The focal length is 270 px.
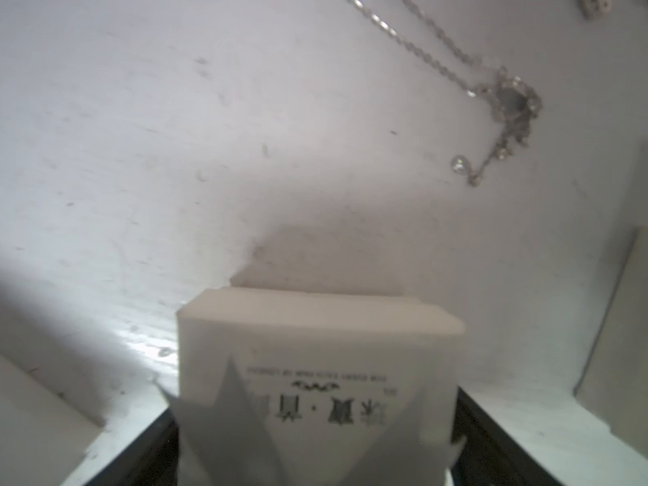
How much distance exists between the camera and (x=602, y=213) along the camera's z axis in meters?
0.105

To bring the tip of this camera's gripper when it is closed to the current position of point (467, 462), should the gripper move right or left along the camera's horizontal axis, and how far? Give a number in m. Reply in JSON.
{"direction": "right", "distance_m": 0.041}

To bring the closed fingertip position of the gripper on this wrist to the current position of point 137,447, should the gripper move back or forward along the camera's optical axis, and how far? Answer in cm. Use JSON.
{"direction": "back", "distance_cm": 2.8}

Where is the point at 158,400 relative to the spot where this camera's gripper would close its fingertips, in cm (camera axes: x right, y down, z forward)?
(-6.4, 0.6, 0.9)

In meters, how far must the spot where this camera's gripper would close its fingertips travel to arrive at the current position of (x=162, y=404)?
0.063

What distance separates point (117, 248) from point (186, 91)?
55 millimetres

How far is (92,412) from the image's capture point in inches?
4.05

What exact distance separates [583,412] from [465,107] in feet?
0.415

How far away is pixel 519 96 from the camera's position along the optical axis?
9.8 centimetres

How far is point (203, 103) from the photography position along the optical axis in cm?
9.1

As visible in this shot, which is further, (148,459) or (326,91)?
(326,91)

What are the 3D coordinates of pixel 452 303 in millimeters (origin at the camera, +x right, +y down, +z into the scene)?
(50, 22, 106)

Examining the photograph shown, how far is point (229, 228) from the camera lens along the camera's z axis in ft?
0.318

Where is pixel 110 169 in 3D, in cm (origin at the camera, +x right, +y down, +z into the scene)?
(-7.2, -2.3, 9.1)

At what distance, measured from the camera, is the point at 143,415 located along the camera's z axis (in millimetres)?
105

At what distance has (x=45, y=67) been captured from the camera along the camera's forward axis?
8.7 cm

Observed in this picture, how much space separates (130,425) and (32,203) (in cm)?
8.2

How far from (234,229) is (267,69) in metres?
0.052

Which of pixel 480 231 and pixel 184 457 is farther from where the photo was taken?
pixel 480 231

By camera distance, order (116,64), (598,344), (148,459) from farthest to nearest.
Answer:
(598,344) → (116,64) → (148,459)

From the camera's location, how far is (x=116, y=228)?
94 mm

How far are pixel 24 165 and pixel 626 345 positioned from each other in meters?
0.218

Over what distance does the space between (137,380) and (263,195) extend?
0.262ft

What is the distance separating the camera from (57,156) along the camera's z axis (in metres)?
0.090

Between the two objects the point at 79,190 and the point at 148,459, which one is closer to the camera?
the point at 148,459

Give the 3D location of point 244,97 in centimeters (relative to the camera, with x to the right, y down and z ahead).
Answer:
(-2.7, -4.6, 9.2)

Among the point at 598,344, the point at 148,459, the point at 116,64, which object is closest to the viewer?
the point at 148,459
